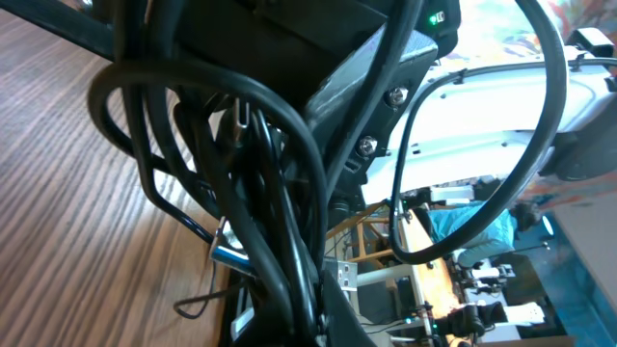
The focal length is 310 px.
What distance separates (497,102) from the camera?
25.9cm

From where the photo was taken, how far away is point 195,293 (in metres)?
0.31

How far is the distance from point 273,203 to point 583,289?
3882mm

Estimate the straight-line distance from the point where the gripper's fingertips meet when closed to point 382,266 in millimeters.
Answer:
2473

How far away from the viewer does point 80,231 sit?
23.5cm

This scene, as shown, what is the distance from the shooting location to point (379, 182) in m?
0.34

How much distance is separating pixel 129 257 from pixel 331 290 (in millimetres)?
248

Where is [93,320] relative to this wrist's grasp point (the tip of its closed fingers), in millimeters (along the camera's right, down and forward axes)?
(-156, 72, 129)

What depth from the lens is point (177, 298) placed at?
0.29 metres

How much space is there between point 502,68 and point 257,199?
0.26 m

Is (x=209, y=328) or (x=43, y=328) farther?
(x=209, y=328)

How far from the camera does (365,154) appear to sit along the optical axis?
120mm

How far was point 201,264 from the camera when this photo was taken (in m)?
0.33

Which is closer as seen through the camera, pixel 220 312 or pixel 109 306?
pixel 109 306

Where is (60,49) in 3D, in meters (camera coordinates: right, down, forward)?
(-0.216, -0.109, 0.269)

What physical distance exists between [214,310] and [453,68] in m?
0.33

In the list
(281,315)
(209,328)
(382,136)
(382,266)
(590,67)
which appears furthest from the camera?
(382,266)

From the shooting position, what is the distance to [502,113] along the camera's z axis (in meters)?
0.27

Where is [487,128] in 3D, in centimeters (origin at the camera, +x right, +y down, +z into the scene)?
(16.0, -4.1, 27.9)

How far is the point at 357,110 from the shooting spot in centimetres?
8.6

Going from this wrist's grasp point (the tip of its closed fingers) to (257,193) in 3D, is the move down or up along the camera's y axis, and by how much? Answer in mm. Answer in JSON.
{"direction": "up", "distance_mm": 29}

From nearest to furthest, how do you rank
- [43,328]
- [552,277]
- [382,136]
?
[382,136] → [43,328] → [552,277]

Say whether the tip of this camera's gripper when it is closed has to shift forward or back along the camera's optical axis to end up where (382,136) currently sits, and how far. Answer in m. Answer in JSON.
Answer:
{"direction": "forward", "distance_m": 0.023}

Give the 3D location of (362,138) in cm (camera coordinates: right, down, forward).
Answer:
(2.0, -1.4, 11.7)

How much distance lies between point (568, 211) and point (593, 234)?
0.952ft

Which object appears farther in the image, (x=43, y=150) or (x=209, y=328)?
(x=209, y=328)

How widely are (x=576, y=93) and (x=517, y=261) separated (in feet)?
11.48
